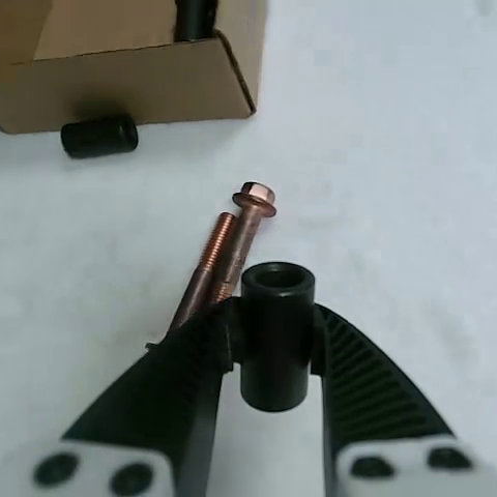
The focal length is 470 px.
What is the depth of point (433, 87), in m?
0.221
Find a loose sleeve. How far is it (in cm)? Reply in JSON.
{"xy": [100, 137], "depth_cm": 23.8}
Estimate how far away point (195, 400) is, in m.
0.093
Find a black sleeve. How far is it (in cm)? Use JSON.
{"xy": [278, 310], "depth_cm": 12.3}
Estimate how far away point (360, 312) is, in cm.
19.0
